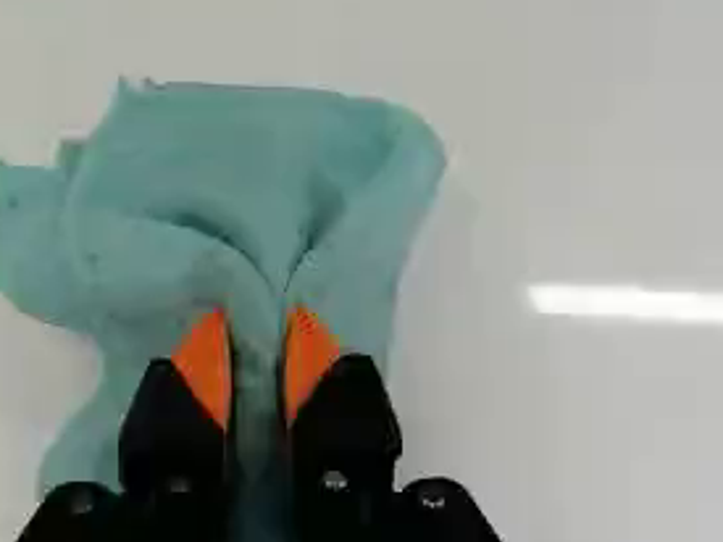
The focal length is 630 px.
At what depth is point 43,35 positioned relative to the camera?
30.8 cm

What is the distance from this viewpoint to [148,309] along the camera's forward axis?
19.2 cm

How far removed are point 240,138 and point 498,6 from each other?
0.20 meters

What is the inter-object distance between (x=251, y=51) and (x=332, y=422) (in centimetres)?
23.9

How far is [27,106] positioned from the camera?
0.945ft

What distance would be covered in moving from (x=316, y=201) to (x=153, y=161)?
6.2 cm

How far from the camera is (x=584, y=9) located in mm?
360

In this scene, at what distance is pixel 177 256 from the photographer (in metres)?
0.20

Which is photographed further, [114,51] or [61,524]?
[114,51]

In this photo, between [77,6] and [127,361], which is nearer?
[127,361]

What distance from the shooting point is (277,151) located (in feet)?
0.74

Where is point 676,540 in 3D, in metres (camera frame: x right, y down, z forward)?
(0.109, 0.095, 0.249)

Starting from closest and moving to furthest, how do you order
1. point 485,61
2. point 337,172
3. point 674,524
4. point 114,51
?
point 337,172 < point 674,524 < point 114,51 < point 485,61

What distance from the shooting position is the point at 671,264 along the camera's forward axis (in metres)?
0.30

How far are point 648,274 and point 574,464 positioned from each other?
9.2 centimetres

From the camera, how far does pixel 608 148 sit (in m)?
0.32

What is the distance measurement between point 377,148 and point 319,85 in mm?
99

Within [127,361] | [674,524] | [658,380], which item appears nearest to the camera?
[127,361]

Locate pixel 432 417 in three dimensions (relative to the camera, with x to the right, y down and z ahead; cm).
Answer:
(2.5, 5.6, 25.4)

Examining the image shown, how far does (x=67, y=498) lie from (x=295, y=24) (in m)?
0.28

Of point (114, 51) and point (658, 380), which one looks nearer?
point (658, 380)

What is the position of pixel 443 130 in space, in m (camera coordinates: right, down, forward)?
(0.038, -0.070, 0.314)

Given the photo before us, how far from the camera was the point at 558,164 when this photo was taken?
12.35 inches
